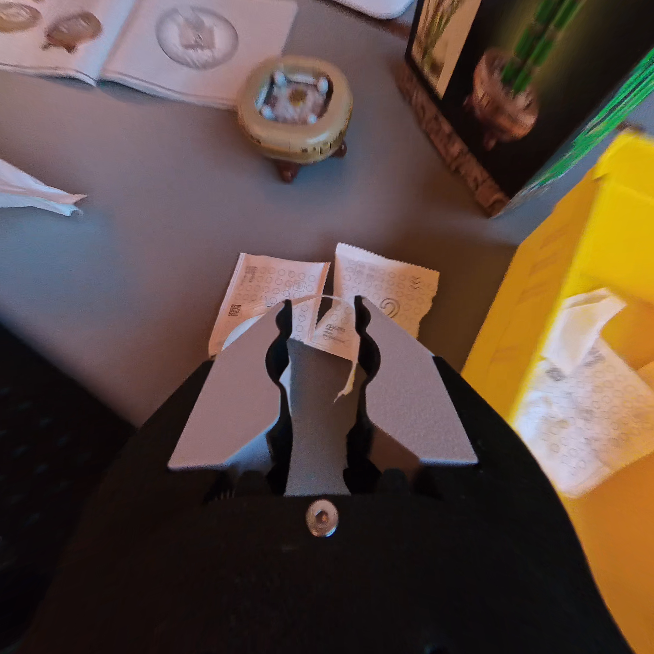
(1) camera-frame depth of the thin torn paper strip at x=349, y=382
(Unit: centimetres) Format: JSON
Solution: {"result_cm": 23.0}
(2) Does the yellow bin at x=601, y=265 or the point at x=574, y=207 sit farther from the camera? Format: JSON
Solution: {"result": "yellow bin at x=601, y=265"}
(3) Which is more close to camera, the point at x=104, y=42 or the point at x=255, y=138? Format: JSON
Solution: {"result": "point at x=255, y=138"}
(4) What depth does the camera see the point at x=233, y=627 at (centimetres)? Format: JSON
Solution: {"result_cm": 3.9}
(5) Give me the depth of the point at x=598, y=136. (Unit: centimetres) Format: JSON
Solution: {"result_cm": 20.3}
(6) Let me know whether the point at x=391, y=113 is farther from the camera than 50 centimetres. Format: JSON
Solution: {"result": false}
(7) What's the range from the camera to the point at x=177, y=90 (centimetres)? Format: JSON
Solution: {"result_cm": 30.5}
